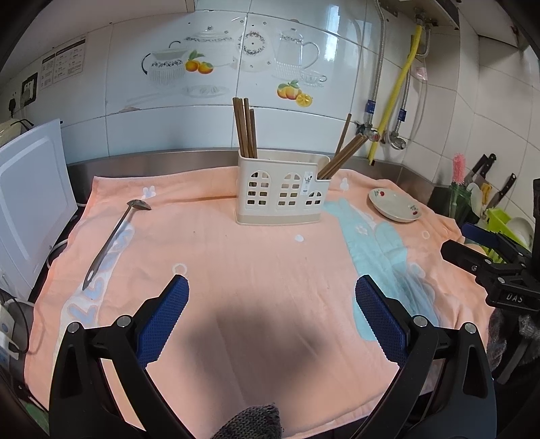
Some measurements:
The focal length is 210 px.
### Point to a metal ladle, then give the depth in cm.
column 113, row 236, 31.0 cm

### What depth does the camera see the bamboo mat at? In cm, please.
This image doesn't seem to have a bamboo mat in it.

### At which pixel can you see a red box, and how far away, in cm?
No red box in view, so I can't say.

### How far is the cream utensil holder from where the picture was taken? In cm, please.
That's 40.4 cm.

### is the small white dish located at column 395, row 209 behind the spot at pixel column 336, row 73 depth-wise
Yes.

